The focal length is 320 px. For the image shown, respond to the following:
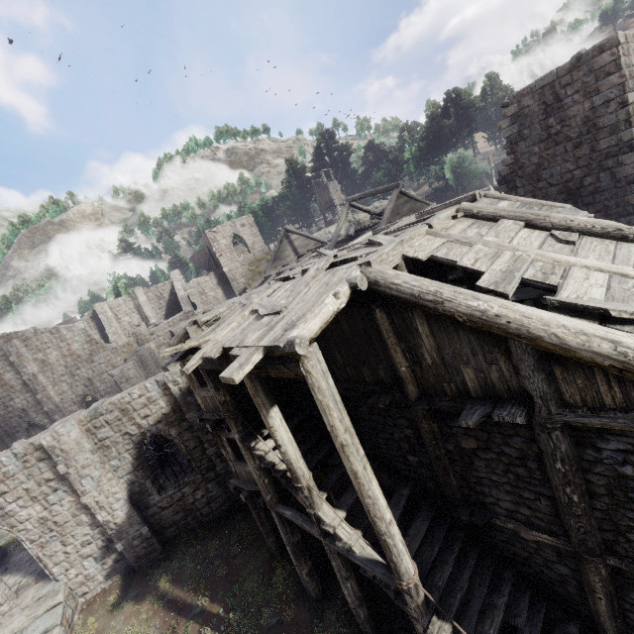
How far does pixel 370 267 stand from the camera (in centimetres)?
629

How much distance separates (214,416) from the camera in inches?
402

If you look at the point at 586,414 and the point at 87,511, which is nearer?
the point at 586,414

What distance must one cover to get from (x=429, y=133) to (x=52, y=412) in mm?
65327

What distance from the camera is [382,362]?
7.21 meters

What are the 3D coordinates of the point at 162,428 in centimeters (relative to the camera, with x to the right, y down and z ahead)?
(-691, 500, 1421)

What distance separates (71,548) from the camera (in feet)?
44.2

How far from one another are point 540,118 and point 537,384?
49.2ft

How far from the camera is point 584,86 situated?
41.3ft

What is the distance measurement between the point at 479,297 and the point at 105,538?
17.8m

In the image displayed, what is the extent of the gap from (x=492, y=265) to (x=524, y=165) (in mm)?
12992

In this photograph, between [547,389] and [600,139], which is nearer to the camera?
[547,389]

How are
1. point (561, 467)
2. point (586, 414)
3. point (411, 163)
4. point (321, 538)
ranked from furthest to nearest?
1. point (411, 163)
2. point (321, 538)
3. point (561, 467)
4. point (586, 414)

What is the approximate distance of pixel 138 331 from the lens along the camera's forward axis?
102 feet

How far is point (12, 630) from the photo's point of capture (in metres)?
12.4

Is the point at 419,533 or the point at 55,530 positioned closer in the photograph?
the point at 419,533

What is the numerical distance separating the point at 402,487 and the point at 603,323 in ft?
19.9

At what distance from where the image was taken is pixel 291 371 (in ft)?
18.3

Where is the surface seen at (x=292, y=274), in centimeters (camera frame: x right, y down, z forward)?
(-70, -121, 911)

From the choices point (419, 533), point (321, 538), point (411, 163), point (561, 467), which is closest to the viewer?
point (561, 467)

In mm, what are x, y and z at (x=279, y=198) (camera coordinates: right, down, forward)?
(-7423, -23655, 63344)

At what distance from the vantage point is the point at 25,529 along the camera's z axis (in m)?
12.9

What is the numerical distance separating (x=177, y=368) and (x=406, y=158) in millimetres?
70356
